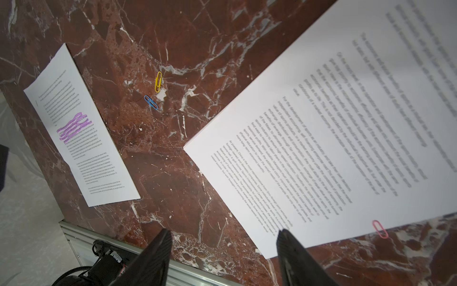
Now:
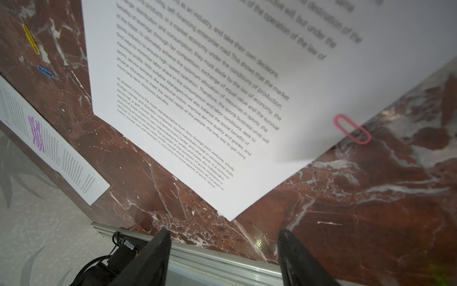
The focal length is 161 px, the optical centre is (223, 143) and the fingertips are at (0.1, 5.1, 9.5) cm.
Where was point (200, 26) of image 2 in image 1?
[317, 150]
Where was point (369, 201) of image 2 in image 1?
[374, 268]
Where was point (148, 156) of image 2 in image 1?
[214, 193]
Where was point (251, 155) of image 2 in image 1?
[311, 221]
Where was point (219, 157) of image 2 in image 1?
[285, 215]
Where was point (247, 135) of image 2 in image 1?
[315, 210]
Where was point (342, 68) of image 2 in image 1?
[385, 201]
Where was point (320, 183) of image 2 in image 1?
[349, 250]
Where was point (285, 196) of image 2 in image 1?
[321, 252]
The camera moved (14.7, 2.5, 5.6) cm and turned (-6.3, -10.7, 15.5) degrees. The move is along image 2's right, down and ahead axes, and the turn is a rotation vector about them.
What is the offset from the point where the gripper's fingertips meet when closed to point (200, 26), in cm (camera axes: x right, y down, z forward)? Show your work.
Same point in image 1: (317, 150)
Lens distortion: small
Corrected for the turn = (317, 150) rotated by (6.3, 10.7, -15.5) degrees = (359, 98)
Shift in x = 359 − 200 = 159 px
Pixels from centre = 359 − 223 = 136 px
Depth = (focal length × move right − pixels from centre × move ahead) / shift = (161 × 14.7 − 136 × 5.6) / 159 = (2366.7 − 761.6) / 159 = 1605.1 / 159 = 10.1 cm
Right of the camera ≈ -1.4 cm
Down from the camera ≈ -6.9 cm
From the fingertips = (right, down, depth) − fingertips = (-1.4, -6.9, 10.1) − (0.1, 5.1, 9.5) = (-1.5, -12.0, 0.6) cm
Between the fingers? no
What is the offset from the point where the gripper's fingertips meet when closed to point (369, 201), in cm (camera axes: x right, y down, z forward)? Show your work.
Same point in image 1: (374, 268)
Lens distortion: small
Corrected for the turn = (374, 268) rotated by (6.3, 10.7, -15.5) degrees = (462, 213)
Shift in x = 462 − 369 = 93 px
Pixels from centre = 462 − 223 = 239 px
Depth = (focal length × move right − pixels from centre × move ahead) / shift = (161 × 14.7 − 239 × 5.6) / 93 = (2366.7 − 1338.4) / 93 = 1028.3 / 93 = 11.1 cm
Right of the camera ≈ 10.1 cm
Down from the camera ≈ 3.7 cm
From the fingertips = (right, down, depth) − fingertips = (10.1, 3.7, 11.1) − (0.1, 5.1, 9.5) = (10.0, -1.4, 1.6) cm
Between the fingers? no
